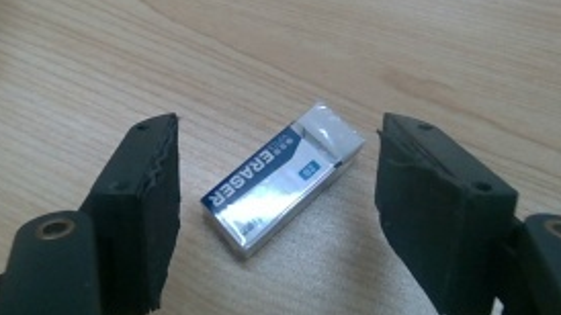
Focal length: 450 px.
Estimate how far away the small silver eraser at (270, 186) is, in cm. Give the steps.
True span ≈ 4.3 cm
Edges: (222, 231), (343, 120)
Apparent span = √((343 - 222)² + (231 - 120)²) = 164 px
Distance from the camera = focal length · true span / apparent span = 450 · 4.3 / 164 = 11.8 cm
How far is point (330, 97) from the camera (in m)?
0.136
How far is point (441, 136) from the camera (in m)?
0.084
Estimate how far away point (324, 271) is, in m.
0.113
